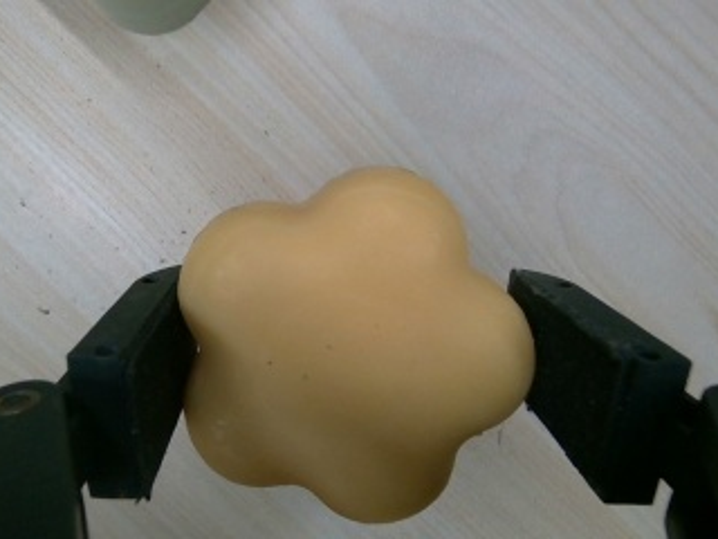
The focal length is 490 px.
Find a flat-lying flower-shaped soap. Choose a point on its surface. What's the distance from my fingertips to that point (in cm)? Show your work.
Where the fingertips would meet: pixel (345, 297), depth ≈ 11.2 cm
Flat-lying flower-shaped soap: pixel (364, 362), depth ≈ 7.5 cm
Forward = object depth - fingertip depth = 7.5 - 11.2 = -3.7 cm
Right of the fingertips ≈ 0.0 cm
Down from the fingertips ≈ 0.8 cm
Distance = sqrt(forward^2 + right^2 + down^2) = sqrt((-3.7)^2 + 0.0^2 + 0.8^2) = 3.8 cm
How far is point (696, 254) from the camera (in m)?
0.159
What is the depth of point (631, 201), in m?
0.158
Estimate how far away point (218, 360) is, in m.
0.082
